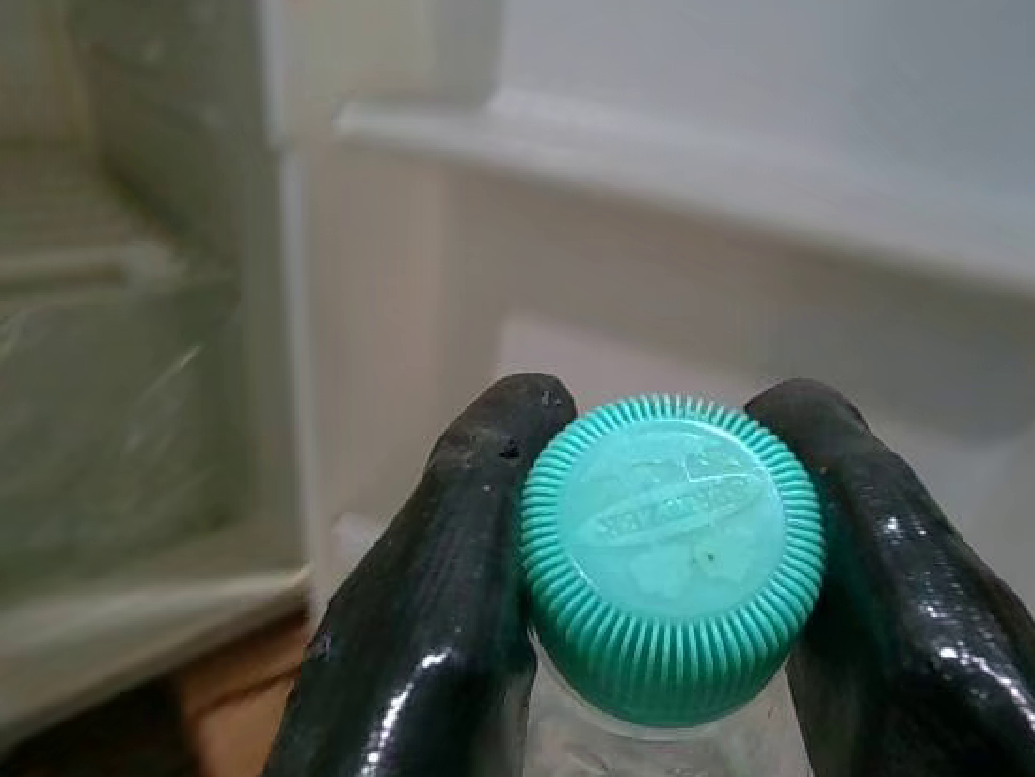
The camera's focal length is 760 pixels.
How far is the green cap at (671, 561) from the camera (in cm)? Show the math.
Real size ≈ 3.3 cm
Opposite edges: (671, 397), (671, 725)
Size in pixels = 725 - 397 = 328 px
Depth = focal length · real size / size in pixels = 760 · 3.3 / 328 = 7.6 cm
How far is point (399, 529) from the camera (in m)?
0.069
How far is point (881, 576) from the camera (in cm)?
6.4
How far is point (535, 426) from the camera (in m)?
0.084
